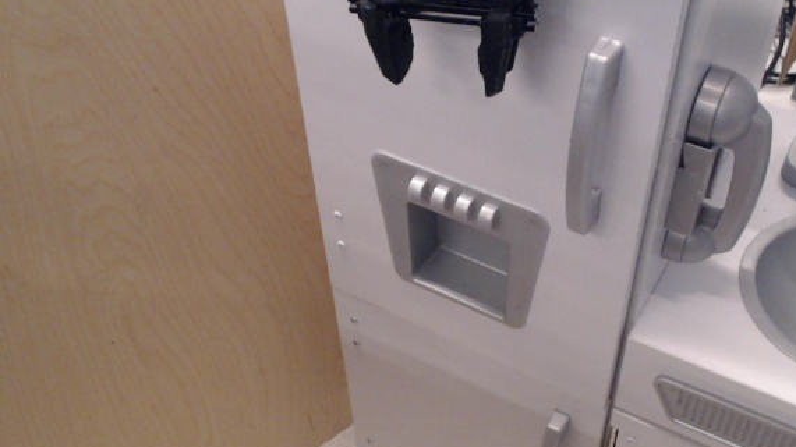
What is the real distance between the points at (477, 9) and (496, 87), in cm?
4.3
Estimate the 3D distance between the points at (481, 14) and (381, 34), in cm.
5.6
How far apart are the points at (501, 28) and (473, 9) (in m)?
0.020
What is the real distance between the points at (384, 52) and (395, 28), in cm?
1.4
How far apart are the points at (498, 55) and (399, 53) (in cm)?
6.3
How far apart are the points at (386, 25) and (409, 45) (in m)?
0.037
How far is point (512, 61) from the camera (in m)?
0.466
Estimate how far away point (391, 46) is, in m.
0.456
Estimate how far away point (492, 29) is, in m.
0.425
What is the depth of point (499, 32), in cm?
42.5
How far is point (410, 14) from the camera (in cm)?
44.6
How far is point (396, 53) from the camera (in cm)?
46.5
